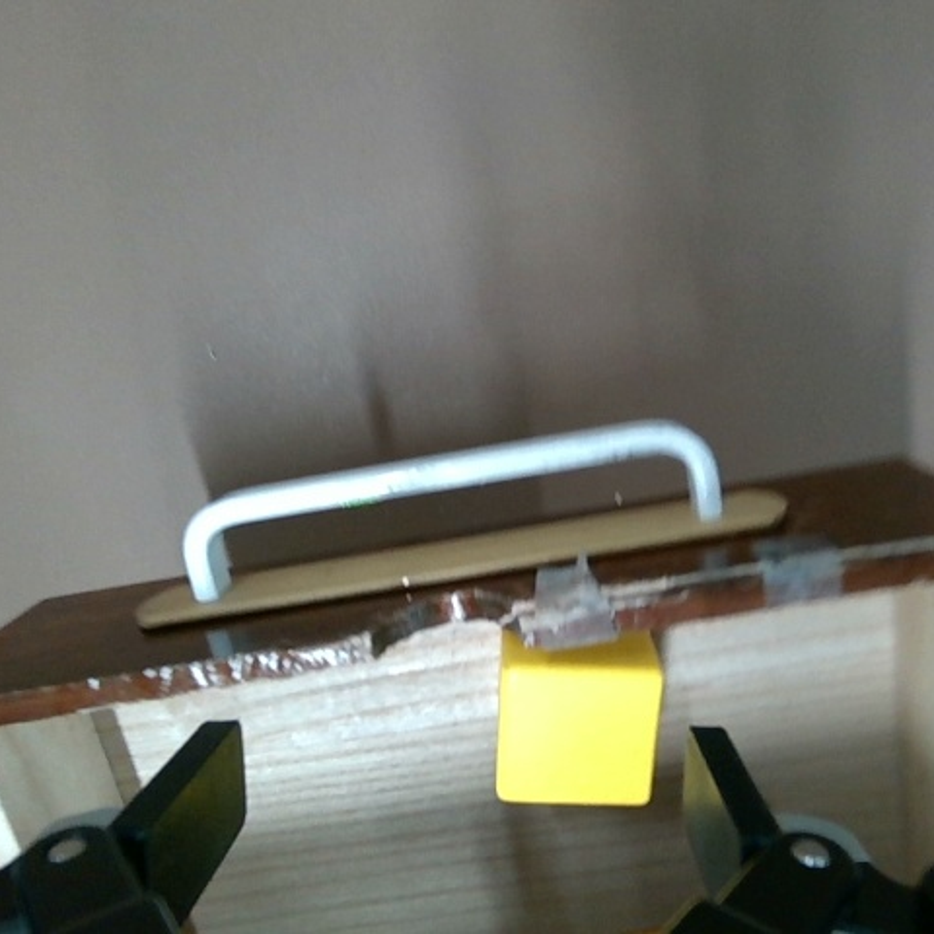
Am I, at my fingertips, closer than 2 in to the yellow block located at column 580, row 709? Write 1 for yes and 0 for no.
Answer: 0
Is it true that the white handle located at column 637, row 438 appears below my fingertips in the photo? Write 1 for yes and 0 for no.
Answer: 0
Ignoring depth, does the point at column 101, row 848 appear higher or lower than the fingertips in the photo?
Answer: lower
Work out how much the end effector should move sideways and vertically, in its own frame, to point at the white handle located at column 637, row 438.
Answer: 1.7 in right, 2.4 in up
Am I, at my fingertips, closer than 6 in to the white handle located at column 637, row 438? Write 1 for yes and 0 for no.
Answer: 1
